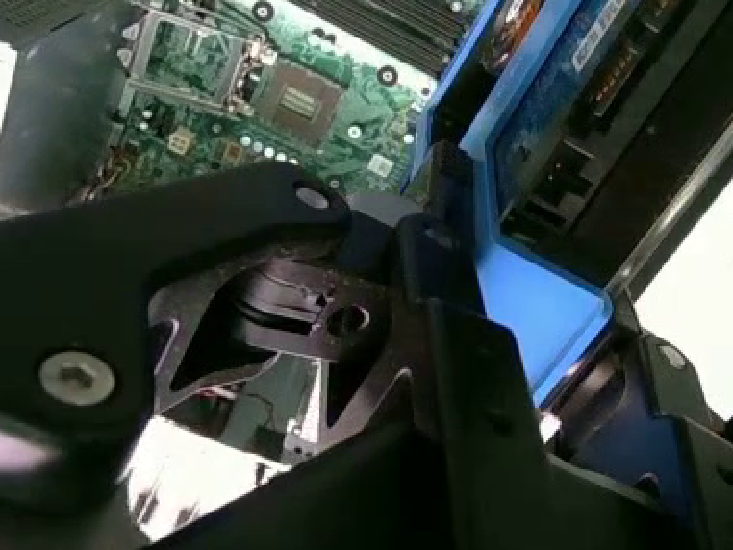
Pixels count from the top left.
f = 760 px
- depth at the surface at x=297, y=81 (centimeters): 43.4
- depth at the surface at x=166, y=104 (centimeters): 45.3
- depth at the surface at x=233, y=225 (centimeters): 9.9
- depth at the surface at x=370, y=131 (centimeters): 44.7
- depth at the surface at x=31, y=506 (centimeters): 7.0
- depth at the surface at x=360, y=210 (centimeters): 12.9
